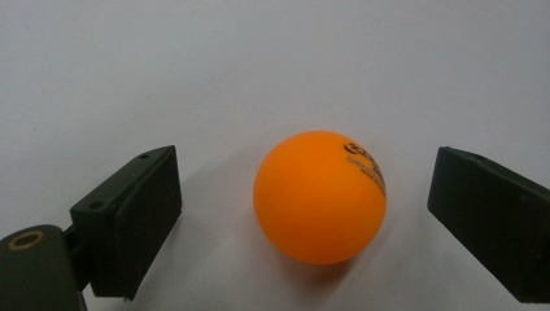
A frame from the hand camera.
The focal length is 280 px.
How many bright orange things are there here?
Just one
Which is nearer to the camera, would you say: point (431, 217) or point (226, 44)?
Point (431, 217)
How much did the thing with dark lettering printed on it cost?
I can't tell its price from a photo.
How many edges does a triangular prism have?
Nine edges
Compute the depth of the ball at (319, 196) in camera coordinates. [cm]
7.3 centimetres
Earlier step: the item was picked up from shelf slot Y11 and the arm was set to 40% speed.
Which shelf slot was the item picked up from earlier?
It was picked up from shelf slot Y11.
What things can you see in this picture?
An orange ball, black gripper jaws, a pale surface
